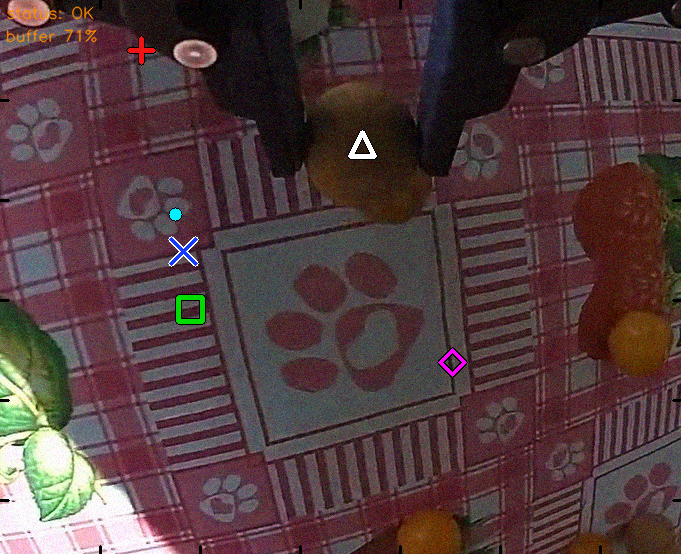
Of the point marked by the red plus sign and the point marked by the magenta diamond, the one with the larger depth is the point marked by the magenta diamond.
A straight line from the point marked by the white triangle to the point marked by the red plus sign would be 7.4 centimetres long.
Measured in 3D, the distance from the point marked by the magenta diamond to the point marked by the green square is 8.4 centimetres.
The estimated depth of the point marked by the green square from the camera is 15.4 centimetres.
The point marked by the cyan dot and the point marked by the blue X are 1.1 centimetres apart.
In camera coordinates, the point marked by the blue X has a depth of 15.1 centimetres.
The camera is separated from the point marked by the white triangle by 11.0 centimetres.
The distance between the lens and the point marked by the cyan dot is 14.9 centimetres.
